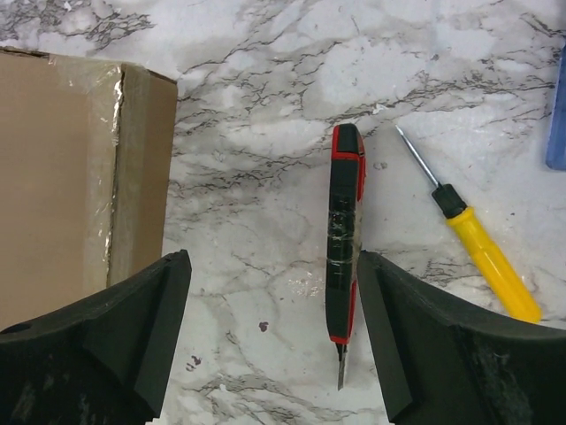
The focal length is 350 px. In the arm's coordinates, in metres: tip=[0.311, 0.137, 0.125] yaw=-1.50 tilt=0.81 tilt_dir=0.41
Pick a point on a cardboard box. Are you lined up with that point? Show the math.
Cardboard box: pixel (87, 123)
Where the gripper would land if lowered straight down: (329, 224)
Offset right in the image ≈ -0.150 m
Offset up in the image ≈ 0.074 m
Image right, in the arm's axes = (cos(yaw), sin(yaw)) = (cos(-1.50), sin(-1.50)) = (0.071, -0.997)
Image up, in the arm's axes = (-sin(yaw), cos(yaw)) = (0.997, 0.071)
Move = offset right × image right + offset up × image up = -0.150 × (0.071, -0.997) + 0.074 × (0.997, 0.071) = (0.063, 0.155) m
Goal = tip + move = (0.311, 0.137) + (0.063, 0.155) = (0.374, 0.292) m
Length of the move = √(0.063² + 0.155²) = 0.167 m
Lined up (within 0.02 m)? 0.167 ≥ 0.02, so no
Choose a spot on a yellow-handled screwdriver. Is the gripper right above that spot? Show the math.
Yellow-handled screwdriver: pixel (486, 254)
Where the gripper would land if lowered straight down: (329, 224)
Offset right in the image ≈ 0.100 m
Offset up in the image ≈ -0.013 m
Image right, in the arm's axes = (cos(yaw), sin(yaw)) = (cos(-1.50), sin(-1.50)) = (0.071, -0.997)
Image up, in the arm's axes = (-sin(yaw), cos(yaw)) = (0.997, 0.071)
Move = offset right × image right + offset up × image up = 0.100 × (0.071, -0.997) + (-0.013) × (0.997, 0.071) = (-0.006, -0.101) m
Goal = tip + move = (0.311, 0.137) + (-0.006, -0.101) = (0.305, 0.036) m
Length of the move = √((-0.006)² + (-0.101)²) = 0.101 m
Lined up (within 0.02 m)? 0.101 ≥ 0.02, so no
